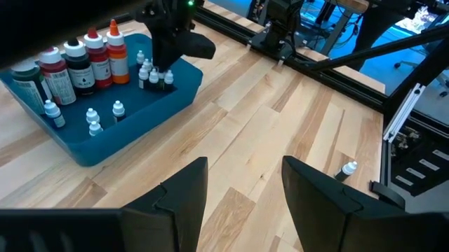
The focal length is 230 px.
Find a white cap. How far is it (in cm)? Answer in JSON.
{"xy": [50, 57], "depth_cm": 32.4}
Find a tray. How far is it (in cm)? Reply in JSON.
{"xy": [151, 107], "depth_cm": 35.7}
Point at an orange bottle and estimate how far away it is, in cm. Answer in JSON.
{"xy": [116, 46], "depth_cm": 40.0}
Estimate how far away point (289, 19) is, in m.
0.591
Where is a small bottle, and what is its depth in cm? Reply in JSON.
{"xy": [53, 114], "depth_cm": 33.5}
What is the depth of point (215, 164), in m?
0.379
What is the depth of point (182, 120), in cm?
42.9
